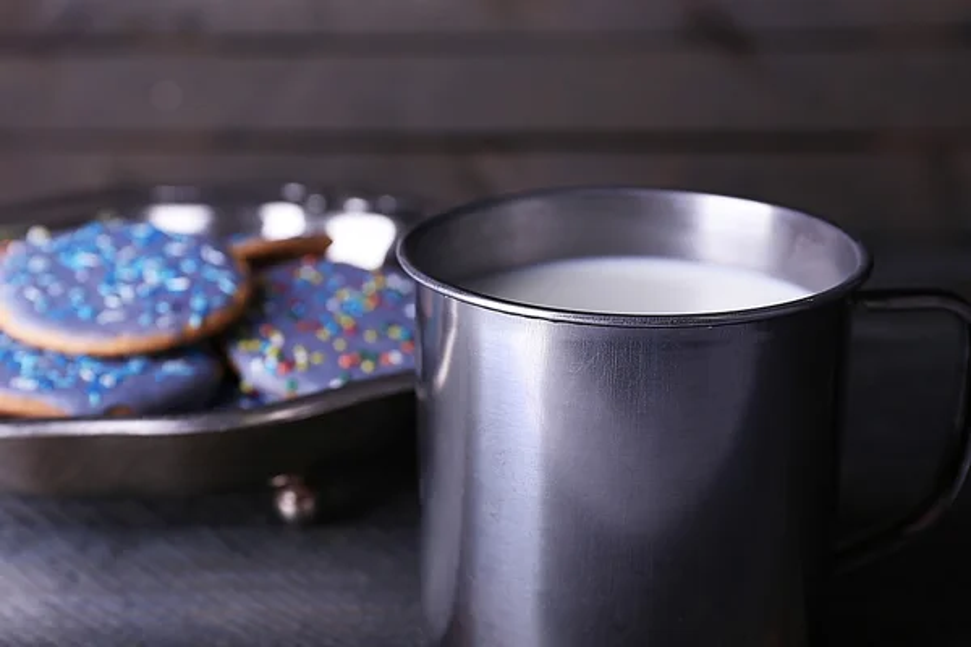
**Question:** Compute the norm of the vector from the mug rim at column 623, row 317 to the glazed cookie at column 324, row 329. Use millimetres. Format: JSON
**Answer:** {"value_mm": 191}

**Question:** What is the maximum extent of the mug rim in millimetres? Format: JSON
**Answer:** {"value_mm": 84}

